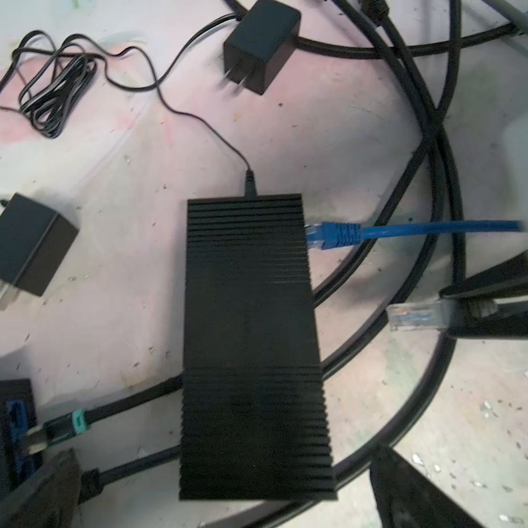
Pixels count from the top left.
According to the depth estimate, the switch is 14 centimeters from the camera.
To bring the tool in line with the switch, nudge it right.
